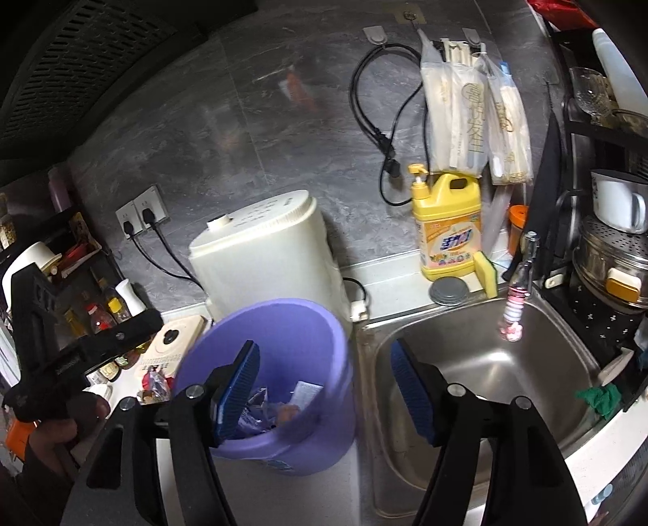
(1) In terms of distance from the camera, does the surface at <216, 428> exceed the surface at <351, 230>? Answer yes or no.
Solution: no
(2) The surface at <271, 153> — depth? Measure in centimetres.
Solution: 44.3cm
(3) I need to know: is the surface at <410, 366> nearer the camera than the surface at <485, 257> is? Answer yes or no.
Solution: yes
(4) Of the two, the surface at <360, 453> and the surface at <374, 409>, which is closest to the camera?
Solution: the surface at <360, 453>
(5) Next, the distance between the surface at <485, 257> and the surface at <374, 409>. Measure in centimetres.
Solution: 35.8cm
(6) What's the as-the-crow-flies distance from the surface at <271, 153> to the surface at <351, 230>? Measure in centimetres.
Solution: 23.3cm
